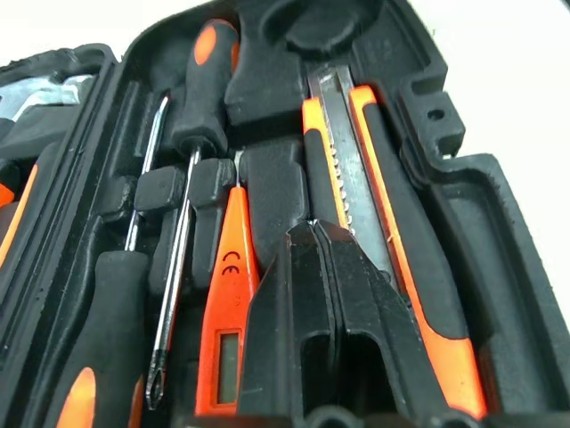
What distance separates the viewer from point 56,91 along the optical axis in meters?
0.19

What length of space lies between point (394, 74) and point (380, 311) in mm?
97

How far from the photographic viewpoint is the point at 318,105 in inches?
5.33

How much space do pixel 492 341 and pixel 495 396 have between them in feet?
0.04

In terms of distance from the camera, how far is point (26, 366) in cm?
10.0

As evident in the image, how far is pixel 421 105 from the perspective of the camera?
0.11 meters

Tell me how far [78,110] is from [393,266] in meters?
0.16

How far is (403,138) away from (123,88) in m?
0.14

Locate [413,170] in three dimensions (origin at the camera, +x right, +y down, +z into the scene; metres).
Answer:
(0.039, -0.014, 0.106)

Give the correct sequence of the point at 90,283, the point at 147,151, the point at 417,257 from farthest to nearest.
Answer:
the point at 147,151 > the point at 90,283 > the point at 417,257

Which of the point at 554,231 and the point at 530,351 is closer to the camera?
the point at 530,351

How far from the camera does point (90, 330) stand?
10.5cm

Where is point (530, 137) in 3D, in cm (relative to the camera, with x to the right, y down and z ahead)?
(8.7, -2.8, 12.4)

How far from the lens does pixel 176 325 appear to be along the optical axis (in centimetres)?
11.1

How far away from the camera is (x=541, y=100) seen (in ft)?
0.43

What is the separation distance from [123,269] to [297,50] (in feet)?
0.39

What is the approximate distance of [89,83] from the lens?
0.18 m

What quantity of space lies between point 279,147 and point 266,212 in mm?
27

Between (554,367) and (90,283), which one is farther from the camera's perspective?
(90,283)

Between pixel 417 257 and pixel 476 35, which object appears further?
pixel 476 35

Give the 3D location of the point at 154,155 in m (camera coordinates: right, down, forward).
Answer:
(-0.054, -0.025, 0.146)

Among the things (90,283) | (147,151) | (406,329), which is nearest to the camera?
(406,329)

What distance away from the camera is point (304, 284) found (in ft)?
0.22
